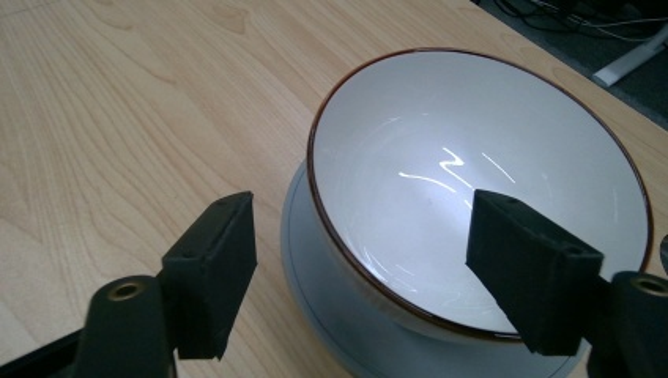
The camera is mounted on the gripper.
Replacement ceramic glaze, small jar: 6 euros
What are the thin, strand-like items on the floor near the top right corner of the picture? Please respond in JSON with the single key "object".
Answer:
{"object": "cables"}
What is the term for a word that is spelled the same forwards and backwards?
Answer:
A palindrome
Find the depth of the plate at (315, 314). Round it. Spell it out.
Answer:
Six inches
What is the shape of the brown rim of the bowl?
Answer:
Round
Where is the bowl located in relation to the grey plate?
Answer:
On top of the plate
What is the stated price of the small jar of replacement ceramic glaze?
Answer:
The stated price of the small jar is 6 euros.
